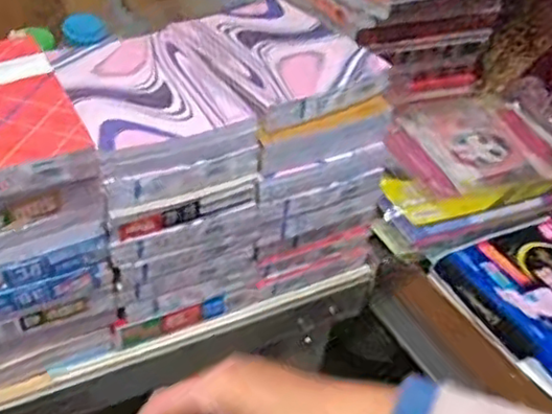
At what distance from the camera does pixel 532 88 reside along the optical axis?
3.561ft

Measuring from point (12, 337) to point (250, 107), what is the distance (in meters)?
0.325

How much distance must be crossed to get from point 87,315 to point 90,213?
125 mm

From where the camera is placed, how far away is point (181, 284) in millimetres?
717

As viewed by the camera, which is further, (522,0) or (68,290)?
(522,0)

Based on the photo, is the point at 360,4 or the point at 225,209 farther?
the point at 360,4

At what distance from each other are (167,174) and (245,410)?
0.993 ft

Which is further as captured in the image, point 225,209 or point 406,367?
point 406,367

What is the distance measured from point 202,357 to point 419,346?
0.889 ft

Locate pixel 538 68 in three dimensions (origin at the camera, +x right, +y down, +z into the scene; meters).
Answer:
(0.378, -0.201, 1.075)

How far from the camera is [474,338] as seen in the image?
0.791m

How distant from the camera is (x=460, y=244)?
2.716 ft

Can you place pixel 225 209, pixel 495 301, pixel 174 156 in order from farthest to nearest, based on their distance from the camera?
pixel 495 301, pixel 225 209, pixel 174 156

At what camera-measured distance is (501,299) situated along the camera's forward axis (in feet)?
2.532

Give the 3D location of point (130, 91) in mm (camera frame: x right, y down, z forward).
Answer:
(-146, -116, 665)

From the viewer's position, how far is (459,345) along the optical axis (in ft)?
2.651

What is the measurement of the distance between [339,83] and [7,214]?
36.4 centimetres

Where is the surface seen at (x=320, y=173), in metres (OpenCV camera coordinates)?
(0.045, -0.035, 0.732)

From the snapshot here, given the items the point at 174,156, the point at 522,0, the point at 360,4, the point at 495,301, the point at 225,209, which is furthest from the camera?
the point at 522,0

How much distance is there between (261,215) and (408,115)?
0.362 meters

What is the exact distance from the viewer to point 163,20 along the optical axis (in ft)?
3.780

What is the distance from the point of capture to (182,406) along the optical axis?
0.385 metres

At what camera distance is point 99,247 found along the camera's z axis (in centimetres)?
61.8
